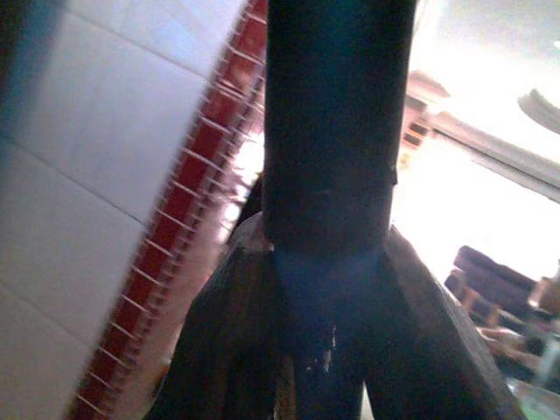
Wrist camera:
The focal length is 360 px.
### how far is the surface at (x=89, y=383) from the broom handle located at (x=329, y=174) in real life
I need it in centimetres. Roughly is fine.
Straight line: 68 cm.

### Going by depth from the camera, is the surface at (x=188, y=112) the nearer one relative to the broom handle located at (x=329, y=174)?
No

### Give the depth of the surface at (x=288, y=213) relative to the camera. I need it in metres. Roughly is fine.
The camera is 0.07 m from the surface at (x=288, y=213).

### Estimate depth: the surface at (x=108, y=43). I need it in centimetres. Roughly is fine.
Approximately 55 cm.

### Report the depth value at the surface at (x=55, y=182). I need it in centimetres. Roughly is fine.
That's 60 cm.

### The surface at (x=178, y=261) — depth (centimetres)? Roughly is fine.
Estimated at 54 cm.

